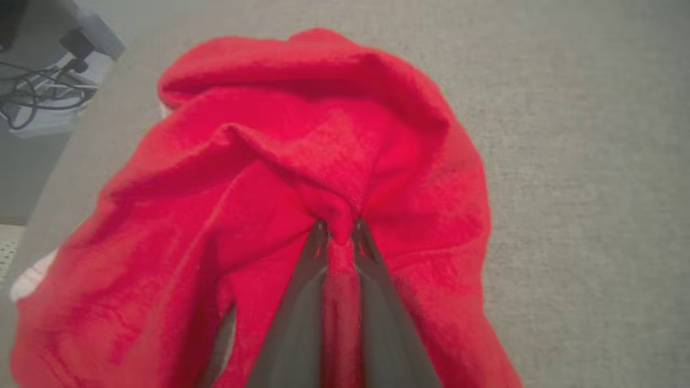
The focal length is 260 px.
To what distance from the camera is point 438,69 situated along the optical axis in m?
0.170

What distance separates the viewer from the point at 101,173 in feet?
0.511

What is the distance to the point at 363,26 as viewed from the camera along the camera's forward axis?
19.6 cm

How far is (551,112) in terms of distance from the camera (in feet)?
0.492

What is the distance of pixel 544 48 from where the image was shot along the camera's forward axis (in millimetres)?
176

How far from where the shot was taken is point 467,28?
190 millimetres

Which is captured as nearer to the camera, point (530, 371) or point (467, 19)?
point (530, 371)

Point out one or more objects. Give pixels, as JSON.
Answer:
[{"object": "red garment", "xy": [334, 162]}]

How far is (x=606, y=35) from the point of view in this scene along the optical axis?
0.183 m

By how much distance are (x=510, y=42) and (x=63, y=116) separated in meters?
0.337

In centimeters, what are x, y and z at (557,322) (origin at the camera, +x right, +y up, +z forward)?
(8.9, -4.9, 10.7)

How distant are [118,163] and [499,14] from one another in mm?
289

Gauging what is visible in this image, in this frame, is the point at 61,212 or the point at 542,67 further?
the point at 542,67

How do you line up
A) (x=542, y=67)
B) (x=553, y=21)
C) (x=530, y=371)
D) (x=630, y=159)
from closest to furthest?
(x=530, y=371), (x=630, y=159), (x=542, y=67), (x=553, y=21)

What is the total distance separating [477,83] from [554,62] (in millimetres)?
60

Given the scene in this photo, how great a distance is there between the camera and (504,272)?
0.115 m

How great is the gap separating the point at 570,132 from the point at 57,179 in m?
0.312

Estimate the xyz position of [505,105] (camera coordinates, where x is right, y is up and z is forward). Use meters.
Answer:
(0.095, 0.059, 0.154)
